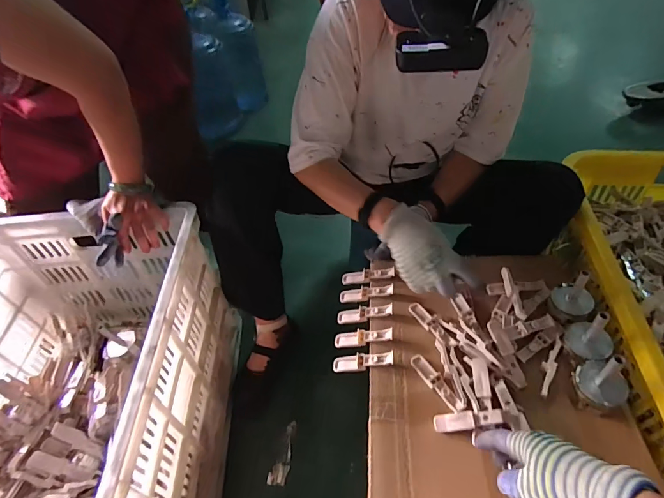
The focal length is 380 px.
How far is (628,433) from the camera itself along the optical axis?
0.474m

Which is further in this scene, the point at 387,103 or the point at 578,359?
the point at 387,103

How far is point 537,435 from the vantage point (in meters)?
0.378

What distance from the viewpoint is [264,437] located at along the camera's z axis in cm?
85.3

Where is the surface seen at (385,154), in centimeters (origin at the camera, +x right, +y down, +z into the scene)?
(11.8, -20.5, 81.0)

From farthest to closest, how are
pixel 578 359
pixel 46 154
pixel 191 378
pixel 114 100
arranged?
pixel 46 154 > pixel 191 378 > pixel 114 100 > pixel 578 359

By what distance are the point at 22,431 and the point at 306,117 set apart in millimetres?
795

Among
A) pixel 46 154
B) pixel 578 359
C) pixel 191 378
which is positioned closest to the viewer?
pixel 578 359

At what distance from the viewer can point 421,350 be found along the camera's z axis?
1.931 ft

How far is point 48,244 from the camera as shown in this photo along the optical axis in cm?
85.2

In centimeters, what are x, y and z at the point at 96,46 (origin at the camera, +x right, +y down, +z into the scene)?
(-34.2, -29.6, 58.1)

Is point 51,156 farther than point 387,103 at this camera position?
Yes

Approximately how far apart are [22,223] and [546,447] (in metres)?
0.968

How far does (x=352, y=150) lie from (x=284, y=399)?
591 millimetres

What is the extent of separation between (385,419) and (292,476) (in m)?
0.398

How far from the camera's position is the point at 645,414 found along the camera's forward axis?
1.743 ft

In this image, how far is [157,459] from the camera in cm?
57.9

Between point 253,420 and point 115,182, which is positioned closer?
point 115,182

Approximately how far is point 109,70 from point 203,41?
1.242 metres

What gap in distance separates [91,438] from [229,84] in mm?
1631

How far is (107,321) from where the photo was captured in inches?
39.00

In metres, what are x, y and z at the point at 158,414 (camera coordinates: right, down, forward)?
(-0.262, 0.251, 0.597)

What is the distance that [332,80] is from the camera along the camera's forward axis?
0.639m
